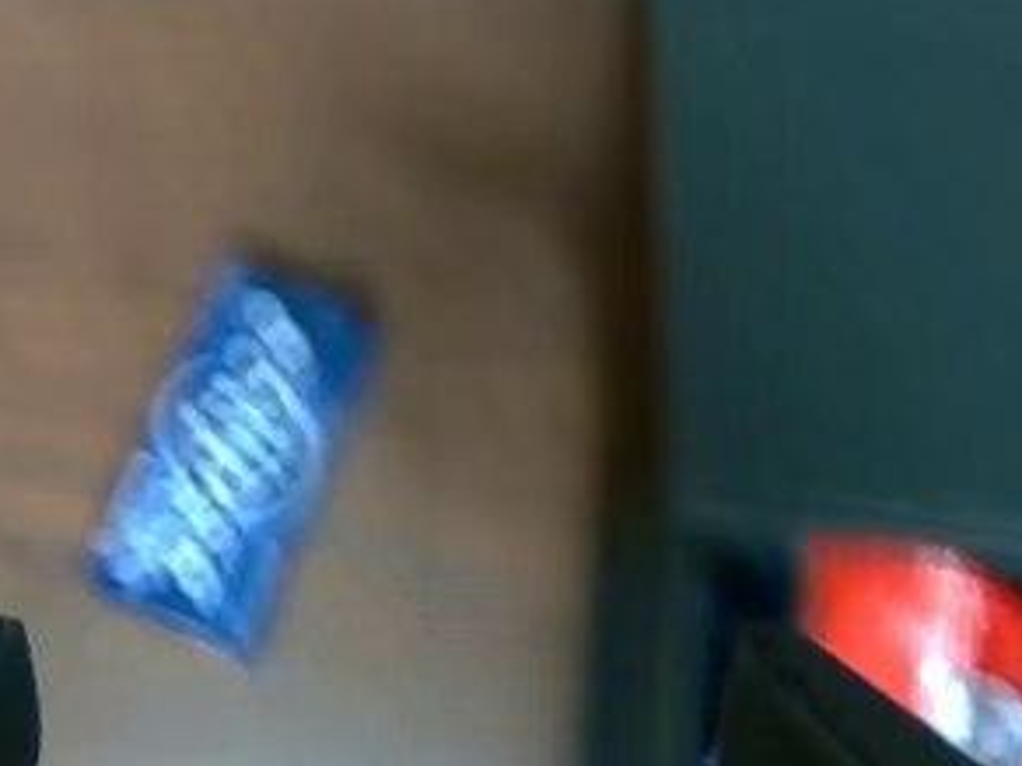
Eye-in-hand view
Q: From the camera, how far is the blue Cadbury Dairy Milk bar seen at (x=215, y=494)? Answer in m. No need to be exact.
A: Its depth is about 0.24 m.
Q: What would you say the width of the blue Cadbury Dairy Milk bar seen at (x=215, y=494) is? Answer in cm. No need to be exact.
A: Maybe 4 cm.
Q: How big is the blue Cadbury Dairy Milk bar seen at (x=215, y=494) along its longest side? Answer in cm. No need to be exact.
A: It's about 8 cm long.
